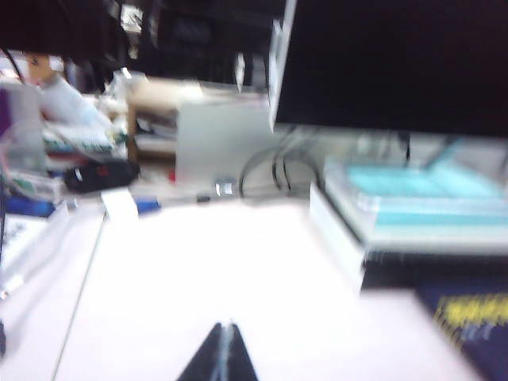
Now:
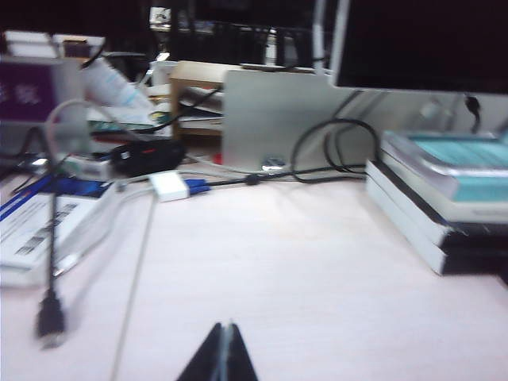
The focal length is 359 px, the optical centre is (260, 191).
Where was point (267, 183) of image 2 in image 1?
[218, 201]
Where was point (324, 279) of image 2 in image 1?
[256, 298]
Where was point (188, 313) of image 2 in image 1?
[124, 332]
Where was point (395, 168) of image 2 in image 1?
[332, 194]
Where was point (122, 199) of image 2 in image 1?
[72, 218]
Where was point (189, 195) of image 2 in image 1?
[139, 213]
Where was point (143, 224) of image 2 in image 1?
[91, 243]
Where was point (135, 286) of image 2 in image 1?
[76, 306]
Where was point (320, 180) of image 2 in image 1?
[268, 199]
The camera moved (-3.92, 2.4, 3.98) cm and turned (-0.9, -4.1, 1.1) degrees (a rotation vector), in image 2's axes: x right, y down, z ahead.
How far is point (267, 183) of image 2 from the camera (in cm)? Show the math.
Same point in image 1: (218, 201)
Lens distortion: small
Without the rotation = (218, 201) rotated by (0.9, 4.1, -1.1) degrees = (244, 196)
Disparity in x = 244 − 267 = -23 px
Pixels from centre = 244 − 260 = -16 px
Depth = (focal length × move right − pixels from centre × move ahead) / disparity = (359 × (-3.92) − (-16) × 3.98) / (-23) = (-1407.28 − (-63.68)) / (-23) = -1343.6 / (-23) = 58.4 cm
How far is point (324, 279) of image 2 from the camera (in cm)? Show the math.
Same point in image 1: (256, 298)
Lens distortion: small
Without the rotation = (256, 298) rotated by (0.9, 4.1, -1.1) degrees = (284, 292)
Disparity in x = 284 − 324 = -40 px
Pixels from centre = 284 − 260 = 24 px
Depth = (focal length × move right − pixels from centre × move ahead) / disparity = (359 × (-3.92) − 24 × 3.98) / (-40) = (-1407.28 − 95.52) / (-40) = -1502.8 / (-40) = 37.6 cm
